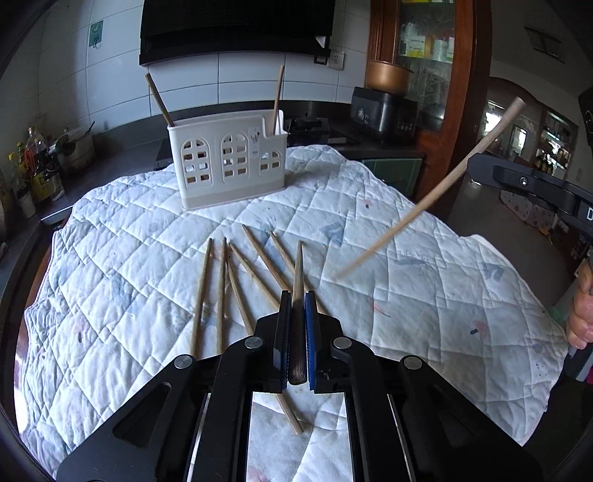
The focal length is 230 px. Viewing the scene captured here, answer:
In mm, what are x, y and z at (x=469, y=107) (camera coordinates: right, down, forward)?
(772, -602, 685)

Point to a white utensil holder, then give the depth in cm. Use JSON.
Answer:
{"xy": [228, 164], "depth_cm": 33.5}

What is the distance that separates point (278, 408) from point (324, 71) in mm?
1352

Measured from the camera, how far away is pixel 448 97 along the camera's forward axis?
0.72 metres

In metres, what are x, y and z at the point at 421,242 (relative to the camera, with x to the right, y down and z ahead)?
(0.191, 0.004, 0.322)

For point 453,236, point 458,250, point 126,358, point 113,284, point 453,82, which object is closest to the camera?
point 126,358

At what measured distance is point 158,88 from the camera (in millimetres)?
707

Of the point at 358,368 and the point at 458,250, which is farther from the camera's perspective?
the point at 458,250

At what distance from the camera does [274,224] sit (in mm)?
332

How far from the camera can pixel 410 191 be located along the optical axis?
1036 mm

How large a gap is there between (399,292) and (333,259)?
0.305ft

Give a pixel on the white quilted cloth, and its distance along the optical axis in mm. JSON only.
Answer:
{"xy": [407, 296], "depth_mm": 242}

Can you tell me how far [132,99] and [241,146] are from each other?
88.5 centimetres

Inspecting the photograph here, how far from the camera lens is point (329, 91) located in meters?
1.08

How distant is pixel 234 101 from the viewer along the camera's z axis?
918mm

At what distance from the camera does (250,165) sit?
354 millimetres

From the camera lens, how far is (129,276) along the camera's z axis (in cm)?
23.0

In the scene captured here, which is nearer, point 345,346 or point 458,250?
point 345,346

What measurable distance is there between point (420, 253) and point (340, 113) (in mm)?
1144

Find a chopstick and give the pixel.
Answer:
(297, 274)
